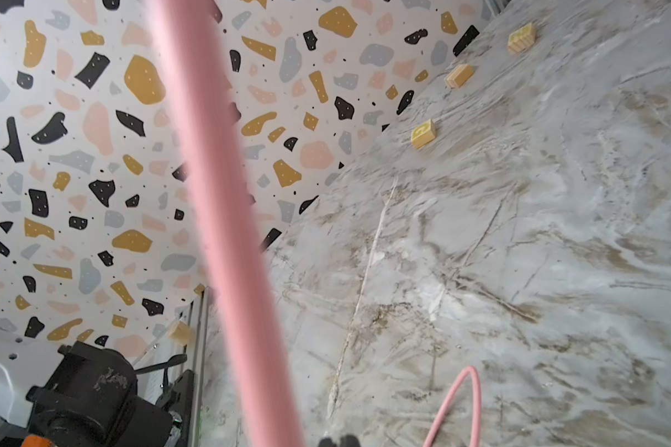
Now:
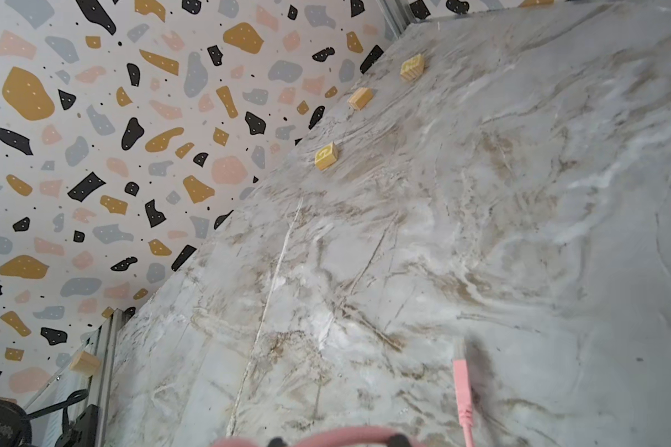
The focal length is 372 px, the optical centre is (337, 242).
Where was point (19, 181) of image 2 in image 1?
[133, 160]
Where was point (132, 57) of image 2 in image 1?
[235, 43]
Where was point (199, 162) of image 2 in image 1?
[289, 146]
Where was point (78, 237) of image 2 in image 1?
[178, 215]
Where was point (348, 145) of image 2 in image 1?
[447, 122]
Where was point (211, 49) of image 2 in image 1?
[306, 34]
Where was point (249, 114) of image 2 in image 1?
[338, 99]
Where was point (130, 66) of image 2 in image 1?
[232, 52]
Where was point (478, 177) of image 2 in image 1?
[622, 138]
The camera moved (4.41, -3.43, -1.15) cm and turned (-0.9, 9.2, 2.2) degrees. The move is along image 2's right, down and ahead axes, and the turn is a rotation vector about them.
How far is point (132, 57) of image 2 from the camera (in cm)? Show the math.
Match in image 1: (235, 43)
Lens distortion: small, but non-square pixels can throw off triangulation
Depth by eye ≈ 56.8 cm
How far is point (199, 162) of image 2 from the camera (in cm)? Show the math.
Match in image 1: (289, 146)
Lens distortion: small
Corrected for the turn = (289, 146) rotated by (0.9, -9.2, -2.2) degrees = (222, 139)
Parallax in x = 222 - 199 = 23 px
Pixels from centre = 222 - 337 = -115 px
Depth = (focal length * move right - pixels from centre * move ahead) / parallax = (372 * 4.41 - (-115) * (-1.15)) / 23 = (1640.52 - 132.25) / 23 = 1508.27 / 23 = 65.6 cm
